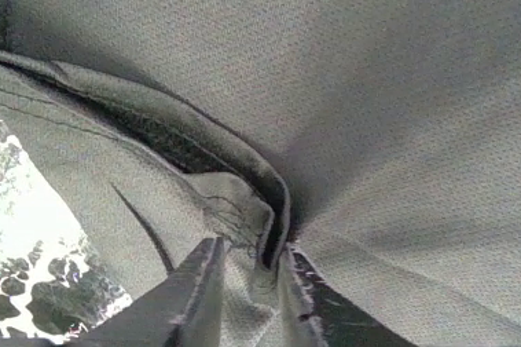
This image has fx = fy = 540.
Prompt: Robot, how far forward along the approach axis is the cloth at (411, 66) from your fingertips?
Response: 0.026 meters.

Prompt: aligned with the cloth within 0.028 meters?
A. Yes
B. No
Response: B. No

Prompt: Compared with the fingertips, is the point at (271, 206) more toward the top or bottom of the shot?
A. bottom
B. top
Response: B. top

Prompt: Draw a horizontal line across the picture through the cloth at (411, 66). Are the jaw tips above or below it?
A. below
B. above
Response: A. below

